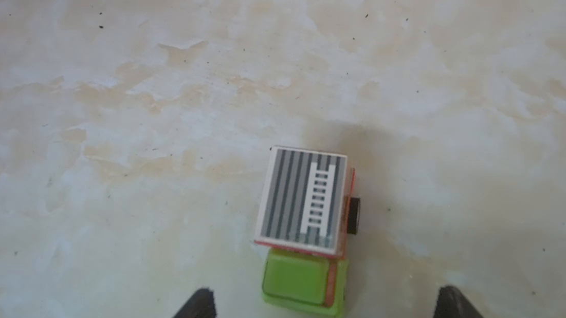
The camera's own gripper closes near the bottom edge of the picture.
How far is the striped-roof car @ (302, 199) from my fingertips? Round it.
Around 0.03 m
